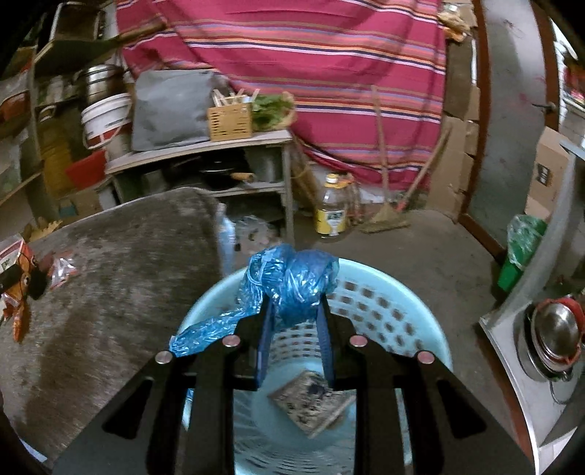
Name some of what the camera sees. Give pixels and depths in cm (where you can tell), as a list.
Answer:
- flat printed packet [311,402]: 28.4 cm
- broom [388,212]: 122.6 cm
- crumpled blue plastic bag [289,281]: 11.4 cm
- bottle [331,212]: 105.8 cm
- low shelf [205,154]
- steel pot [552,336]

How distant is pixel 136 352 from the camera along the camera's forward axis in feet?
0.535

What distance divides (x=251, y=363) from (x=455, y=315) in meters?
0.991

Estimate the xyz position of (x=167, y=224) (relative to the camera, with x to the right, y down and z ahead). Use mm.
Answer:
(-225, -28, 359)

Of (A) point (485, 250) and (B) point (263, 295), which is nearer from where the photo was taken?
(B) point (263, 295)

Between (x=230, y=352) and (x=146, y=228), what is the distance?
389mm

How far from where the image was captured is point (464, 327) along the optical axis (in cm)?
66.7

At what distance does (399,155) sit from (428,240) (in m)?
0.536

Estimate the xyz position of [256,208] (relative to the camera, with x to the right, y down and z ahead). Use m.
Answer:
(-0.174, -0.153, 1.059)

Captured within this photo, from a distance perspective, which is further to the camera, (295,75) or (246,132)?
(295,75)

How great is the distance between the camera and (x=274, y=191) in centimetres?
84.9

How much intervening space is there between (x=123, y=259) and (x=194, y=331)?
277 millimetres

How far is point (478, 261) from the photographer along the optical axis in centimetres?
95.8

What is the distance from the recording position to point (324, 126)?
107.6 centimetres

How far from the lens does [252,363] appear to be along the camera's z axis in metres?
0.067

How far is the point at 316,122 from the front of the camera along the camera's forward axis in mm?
1057

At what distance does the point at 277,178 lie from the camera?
846 millimetres

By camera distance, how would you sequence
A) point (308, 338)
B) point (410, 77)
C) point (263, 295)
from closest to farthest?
point (263, 295) → point (308, 338) → point (410, 77)
